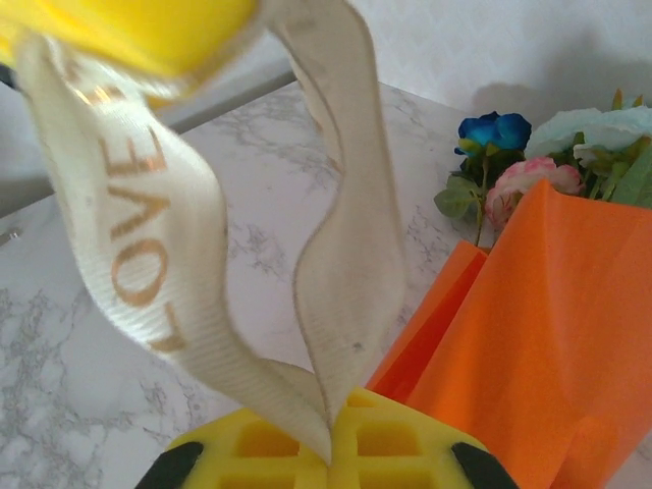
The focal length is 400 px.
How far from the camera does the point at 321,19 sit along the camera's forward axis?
0.053 m

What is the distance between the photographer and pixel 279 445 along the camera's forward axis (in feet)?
0.237

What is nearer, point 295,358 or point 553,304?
point 553,304

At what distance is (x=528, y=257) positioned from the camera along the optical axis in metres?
0.197

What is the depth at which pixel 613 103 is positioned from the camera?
36.2 centimetres

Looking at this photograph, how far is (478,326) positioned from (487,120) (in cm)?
29.8

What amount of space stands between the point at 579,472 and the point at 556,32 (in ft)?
1.318

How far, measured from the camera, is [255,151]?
1.842 ft

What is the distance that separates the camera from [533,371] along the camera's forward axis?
0.576 ft

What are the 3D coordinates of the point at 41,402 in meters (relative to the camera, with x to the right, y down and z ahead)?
(-0.236, 0.129, 0.329)

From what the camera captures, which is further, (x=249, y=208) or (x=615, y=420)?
(x=249, y=208)

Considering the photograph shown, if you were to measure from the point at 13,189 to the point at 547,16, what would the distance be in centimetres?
72.9

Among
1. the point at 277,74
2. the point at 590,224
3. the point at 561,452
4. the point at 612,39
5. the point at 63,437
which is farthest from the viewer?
the point at 277,74

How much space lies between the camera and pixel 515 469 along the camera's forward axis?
16.5 cm

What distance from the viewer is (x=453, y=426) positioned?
0.573ft

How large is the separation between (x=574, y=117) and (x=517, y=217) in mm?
203

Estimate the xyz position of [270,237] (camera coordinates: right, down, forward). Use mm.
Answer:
(-59, -11, 428)

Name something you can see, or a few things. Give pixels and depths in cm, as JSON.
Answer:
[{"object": "ribbon", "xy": [138, 234], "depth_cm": 5.5}]
